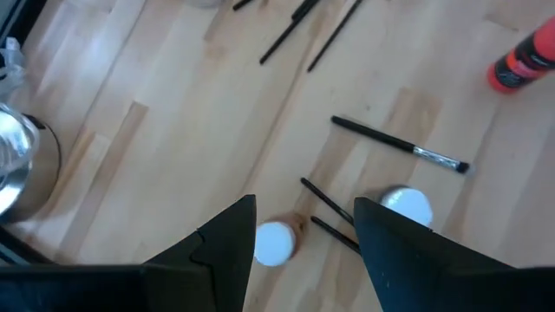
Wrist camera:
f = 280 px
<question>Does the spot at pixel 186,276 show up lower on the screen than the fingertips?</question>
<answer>Yes.</answer>
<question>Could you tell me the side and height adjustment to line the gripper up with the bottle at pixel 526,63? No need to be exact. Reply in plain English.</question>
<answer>18 cm to the right and 5 cm up should do it.</answer>
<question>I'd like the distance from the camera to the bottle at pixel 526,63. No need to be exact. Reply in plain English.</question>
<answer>It's about 22 cm away.</answer>
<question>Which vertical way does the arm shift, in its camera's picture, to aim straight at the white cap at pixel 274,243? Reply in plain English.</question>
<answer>Go down.</answer>
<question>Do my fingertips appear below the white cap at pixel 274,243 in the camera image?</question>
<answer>No.</answer>
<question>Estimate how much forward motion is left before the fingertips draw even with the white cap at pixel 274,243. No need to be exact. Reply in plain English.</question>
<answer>5 cm forward.</answer>
